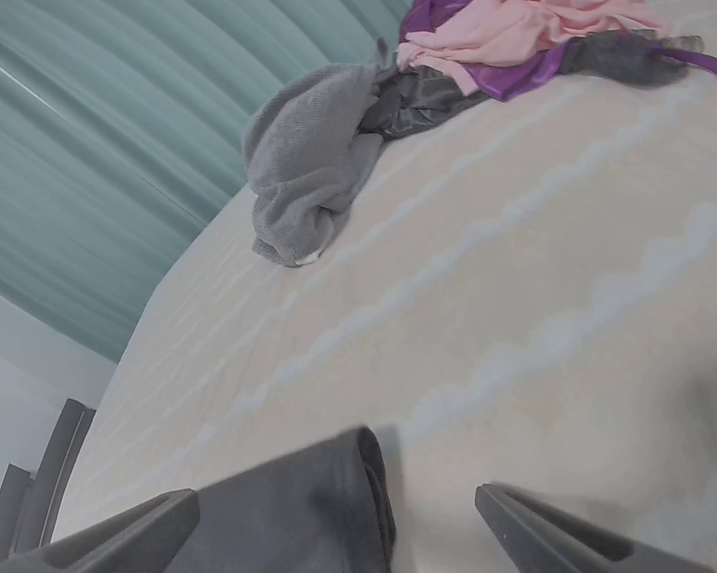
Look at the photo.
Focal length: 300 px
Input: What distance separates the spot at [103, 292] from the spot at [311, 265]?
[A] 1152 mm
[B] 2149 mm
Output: [B] 2149 mm
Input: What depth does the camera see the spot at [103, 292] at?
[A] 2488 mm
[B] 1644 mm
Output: [B] 1644 mm
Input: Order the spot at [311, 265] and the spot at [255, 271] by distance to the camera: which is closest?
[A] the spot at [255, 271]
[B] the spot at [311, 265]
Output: [B] the spot at [311, 265]
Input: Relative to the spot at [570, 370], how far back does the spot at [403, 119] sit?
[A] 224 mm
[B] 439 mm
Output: [A] 224 mm
